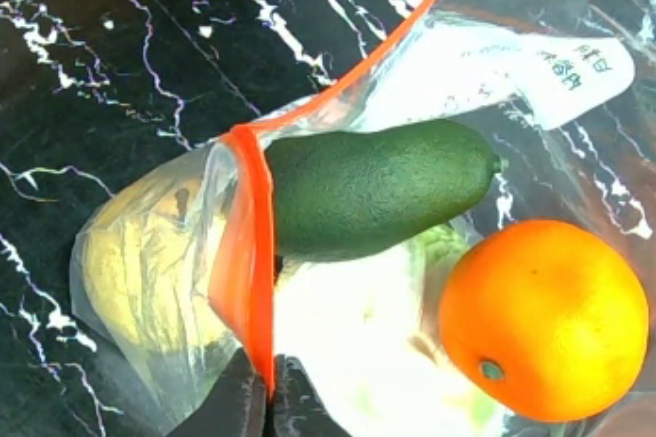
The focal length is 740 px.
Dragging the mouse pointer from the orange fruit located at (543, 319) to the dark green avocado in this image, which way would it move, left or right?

Left.

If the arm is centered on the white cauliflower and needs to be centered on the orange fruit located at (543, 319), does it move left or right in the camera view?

Right.

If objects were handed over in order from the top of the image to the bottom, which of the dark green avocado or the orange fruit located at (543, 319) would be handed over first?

The dark green avocado.

